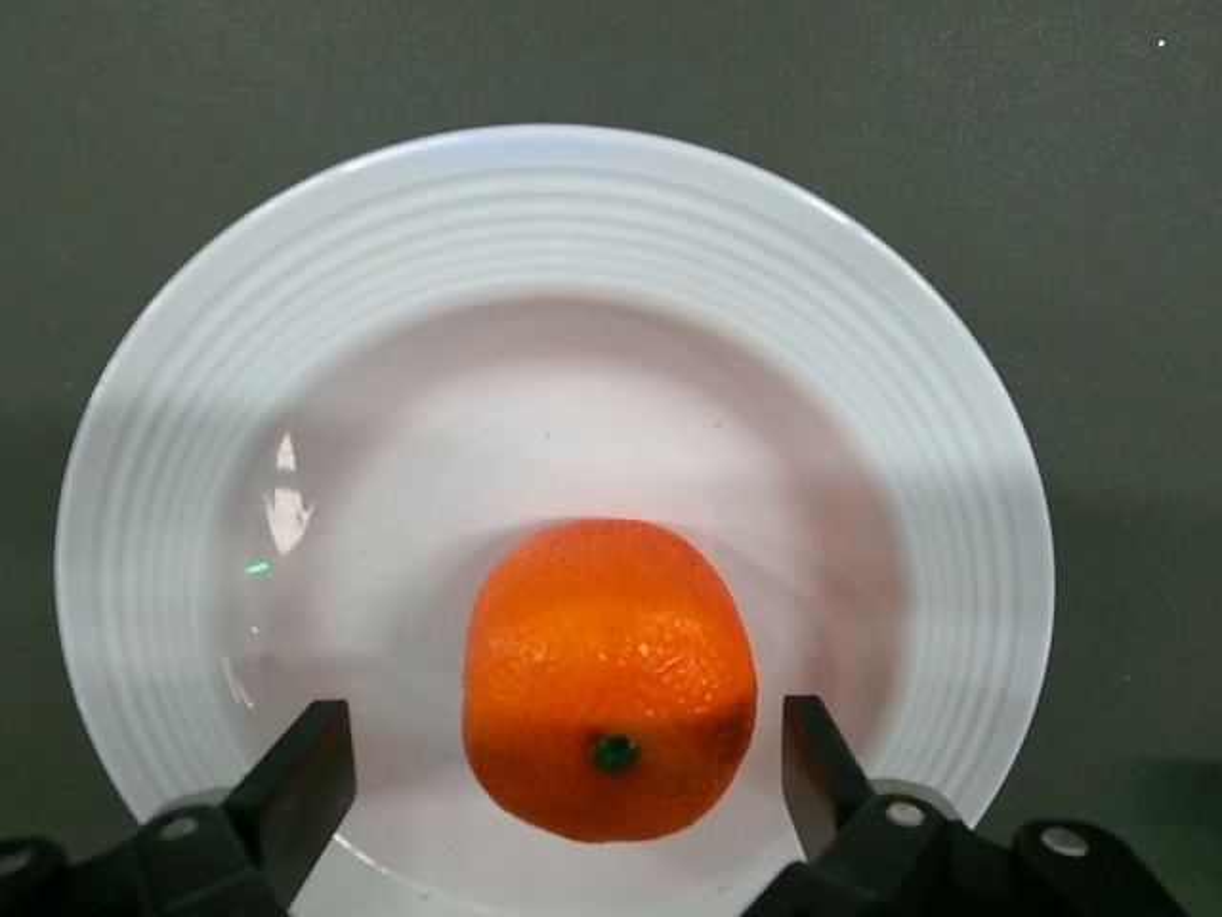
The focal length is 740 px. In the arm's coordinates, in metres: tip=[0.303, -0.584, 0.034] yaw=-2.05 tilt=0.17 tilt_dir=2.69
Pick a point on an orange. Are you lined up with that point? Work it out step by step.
Orange: at (610, 703)
Where the gripper would land: (570, 746)
Error right in the image ≈ 0.009 m
Error up in the image ≈ 0.026 m
Image right, in the arm's axes = (cos(yaw), sin(yaw)) = (cos(-2.05), sin(-2.05)) = (-0.461, -0.887)
Image up, in the arm's axes = (-sin(yaw), cos(yaw)) = (0.887, -0.461)
Move = error right × image right + error up × image up = 0.009 × (-0.461, -0.887) + 0.026 × (0.887, -0.461) = (0.019, -0.020) m
Target = tip + move = (0.303, -0.584) + (0.019, -0.020) = (0.322, -0.604) m
Distance to move = √(0.019² + (-0.020)²) = 0.028 m
Lined up (within 0.02 m)? 0.028 ≥ 0.02, so no
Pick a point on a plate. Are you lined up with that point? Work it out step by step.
Plate: at (554, 213)
Where the gripper would land: (570, 746)
Error right in the image ≈ 0.000 m
Error up in the image ≈ 0.113 m
Image right, in the arm's axes = (cos(yaw), sin(yaw)) = (cos(-2.05), sin(-2.05)) = (-0.461, -0.887)
Image up, in the arm's axes = (-sin(yaw), cos(yaw)) = (0.887, -0.461)
Move = error right × image right + error up × image up = 0.000 × (-0.461, -0.887) + 0.113 × (0.887, -0.461) = (0.100, -0.052) m
Target = tip + move = (0.303, -0.584) + (0.100, -0.052) = (0.403, -0.636) m
Distance to move = √(0.100² + (-0.052)²) = 0.113 m
Lined up (within 0.02 m)? 0.113 ≥ 0.02, so no
